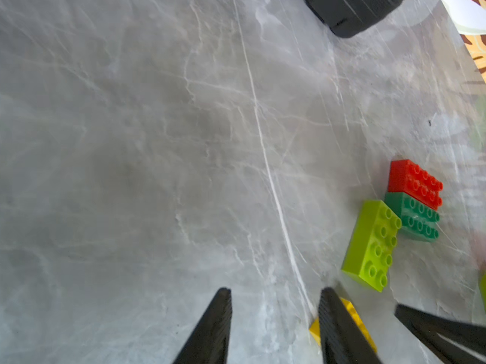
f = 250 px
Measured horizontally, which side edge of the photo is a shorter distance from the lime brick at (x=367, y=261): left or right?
right

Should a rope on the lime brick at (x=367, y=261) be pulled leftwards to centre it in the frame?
yes

